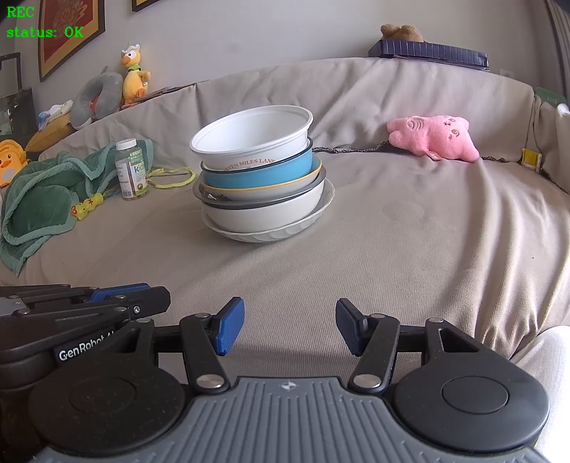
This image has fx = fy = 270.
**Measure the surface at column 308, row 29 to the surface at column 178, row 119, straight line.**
55.7 centimetres

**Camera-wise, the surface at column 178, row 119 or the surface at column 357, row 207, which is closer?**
the surface at column 357, row 207

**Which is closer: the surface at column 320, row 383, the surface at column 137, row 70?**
the surface at column 320, row 383

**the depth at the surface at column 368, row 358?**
6.6 centimetres

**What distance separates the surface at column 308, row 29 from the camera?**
72.3 centimetres

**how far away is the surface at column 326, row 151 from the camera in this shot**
67.8 centimetres

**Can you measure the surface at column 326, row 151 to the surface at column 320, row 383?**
68.5 centimetres

